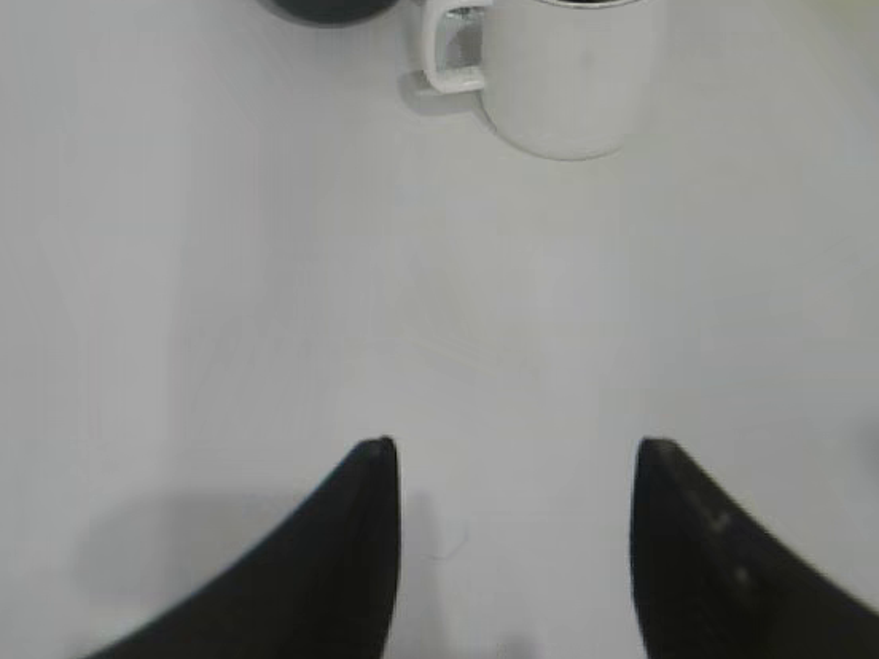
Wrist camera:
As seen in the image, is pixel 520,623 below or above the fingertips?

In the image, pixel 520,623 is below the fingertips.

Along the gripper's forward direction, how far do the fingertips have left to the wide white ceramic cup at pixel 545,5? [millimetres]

243 millimetres forward.

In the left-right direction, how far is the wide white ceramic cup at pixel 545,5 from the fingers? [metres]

Roughly 0.016 metres to the right.

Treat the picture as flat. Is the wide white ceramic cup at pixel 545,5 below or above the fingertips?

The wide white ceramic cup at pixel 545,5 appears above the fingertips in the picture.

